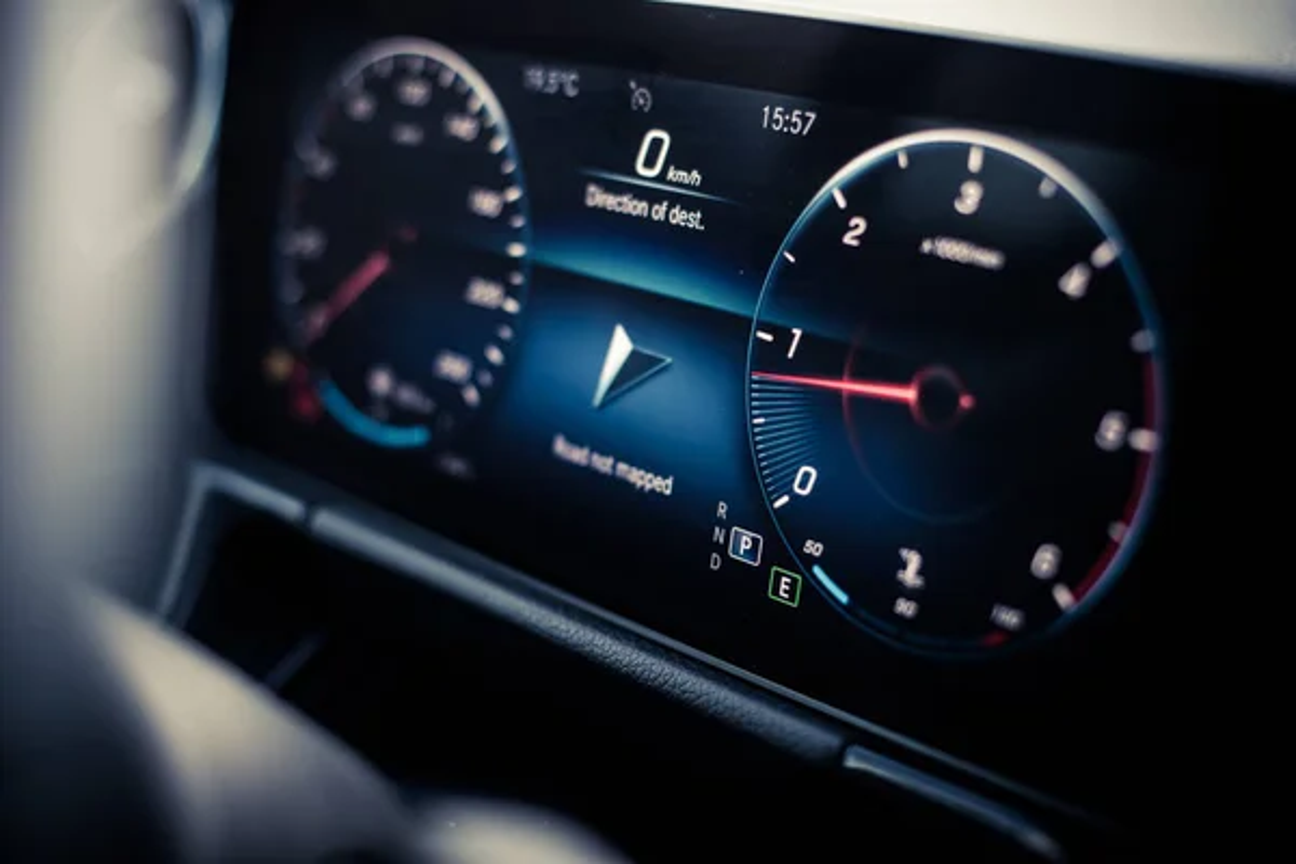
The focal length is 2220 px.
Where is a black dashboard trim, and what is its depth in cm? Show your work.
Position in the image: (610, 646)
Opposite edges: (189, 491), (1109, 834)
Apparent size = √((1109 − 189)² + (834 − 491)²) = 982 px
Real size ≈ 20.0 cm
Depth = focal length × real size ÷ apparent size = 2220 × 20.0 ÷ 982 = 45.2 cm
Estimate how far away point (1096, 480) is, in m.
0.387
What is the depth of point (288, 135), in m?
0.510
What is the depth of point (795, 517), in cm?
42.7
